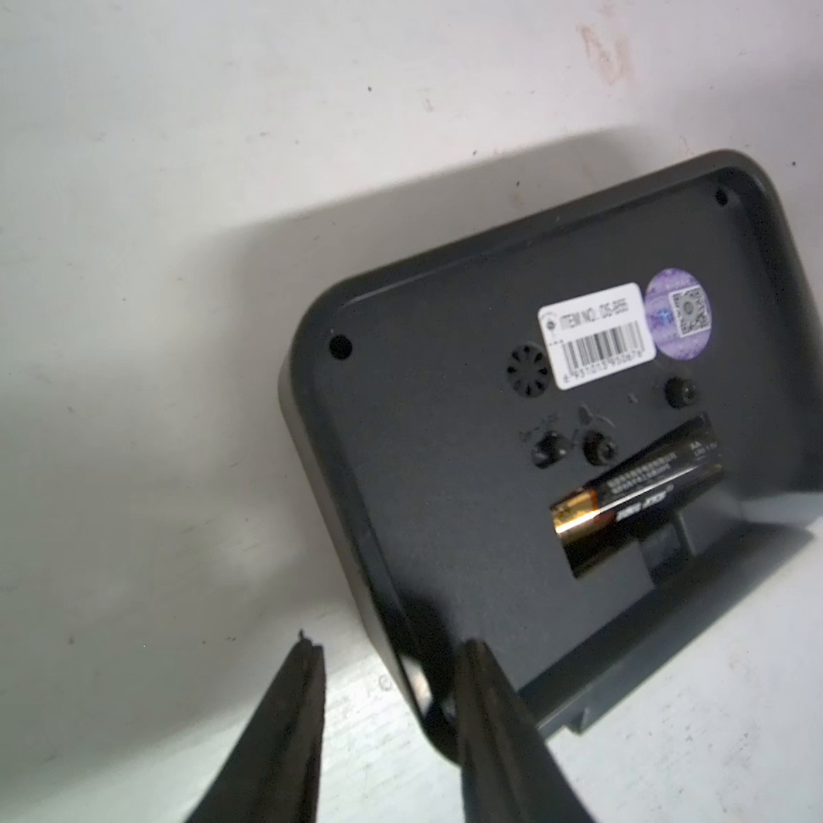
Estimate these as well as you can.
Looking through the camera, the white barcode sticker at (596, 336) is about 119 millimetres away.
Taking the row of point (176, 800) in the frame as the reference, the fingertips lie above it.
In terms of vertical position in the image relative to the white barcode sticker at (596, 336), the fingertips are further down.
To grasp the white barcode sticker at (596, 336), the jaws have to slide right.
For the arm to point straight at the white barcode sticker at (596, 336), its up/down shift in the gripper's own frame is 46 millimetres up.
